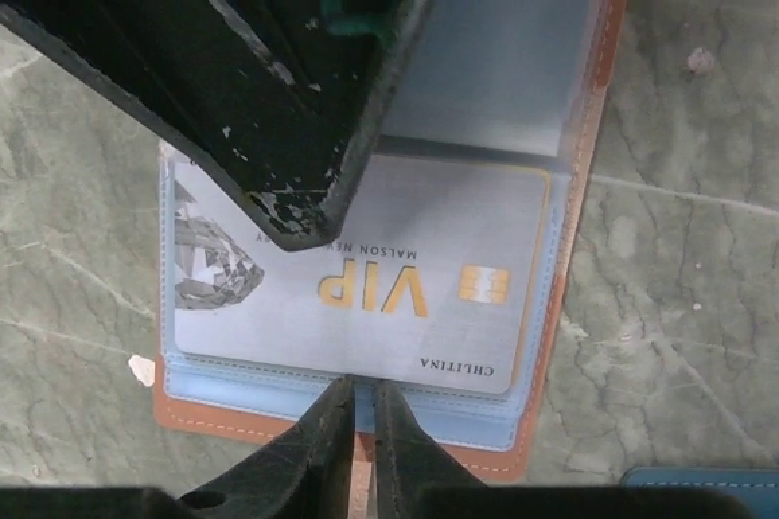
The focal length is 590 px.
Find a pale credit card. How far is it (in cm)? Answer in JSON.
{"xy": [396, 303], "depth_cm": 14.5}
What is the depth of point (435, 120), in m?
0.136
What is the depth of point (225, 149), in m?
0.097
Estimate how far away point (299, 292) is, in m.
0.146
